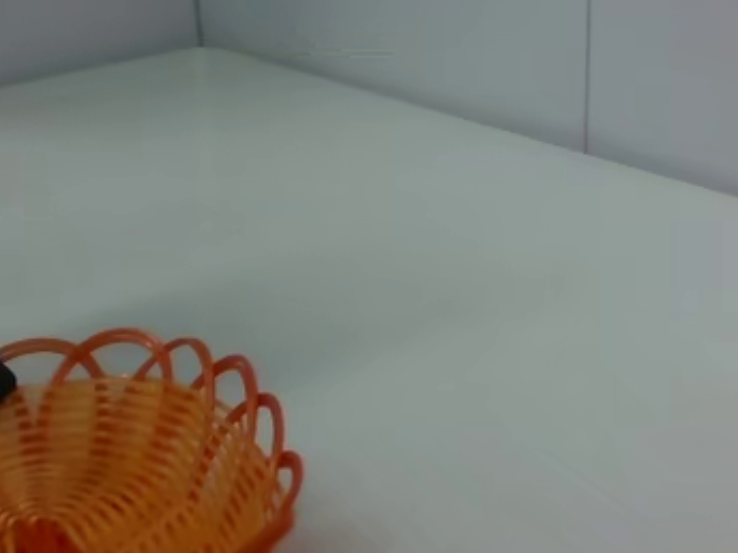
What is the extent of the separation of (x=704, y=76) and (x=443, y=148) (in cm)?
15.1

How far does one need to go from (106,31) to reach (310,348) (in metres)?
0.520

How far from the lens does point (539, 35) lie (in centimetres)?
68.4

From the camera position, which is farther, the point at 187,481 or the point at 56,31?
the point at 56,31

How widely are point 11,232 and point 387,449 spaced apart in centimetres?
28.2

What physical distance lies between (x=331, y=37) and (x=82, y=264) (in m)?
0.321

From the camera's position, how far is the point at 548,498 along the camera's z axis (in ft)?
1.269

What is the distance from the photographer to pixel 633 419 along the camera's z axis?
42.8 cm

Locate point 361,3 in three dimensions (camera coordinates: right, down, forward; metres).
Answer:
(-0.005, -0.169, 0.802)

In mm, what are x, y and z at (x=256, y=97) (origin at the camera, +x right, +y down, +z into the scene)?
(-72, -115, 829)

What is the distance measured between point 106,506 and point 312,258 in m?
0.213

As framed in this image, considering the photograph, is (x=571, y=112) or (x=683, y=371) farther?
(x=571, y=112)

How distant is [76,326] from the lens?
0.516 m

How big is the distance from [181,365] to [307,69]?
436mm

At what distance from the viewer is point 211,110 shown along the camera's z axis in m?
0.803

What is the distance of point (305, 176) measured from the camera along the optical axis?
0.671 m

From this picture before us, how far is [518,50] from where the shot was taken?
2.303 ft

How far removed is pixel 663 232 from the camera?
1.886ft

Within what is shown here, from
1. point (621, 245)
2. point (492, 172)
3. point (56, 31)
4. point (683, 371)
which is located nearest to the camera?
point (683, 371)

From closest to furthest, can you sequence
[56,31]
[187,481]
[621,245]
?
[187,481], [621,245], [56,31]

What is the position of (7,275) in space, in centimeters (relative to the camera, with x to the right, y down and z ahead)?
(-16.1, 0.0, 56.8)

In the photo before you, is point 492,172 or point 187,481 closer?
point 187,481

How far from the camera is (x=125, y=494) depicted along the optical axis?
378 mm
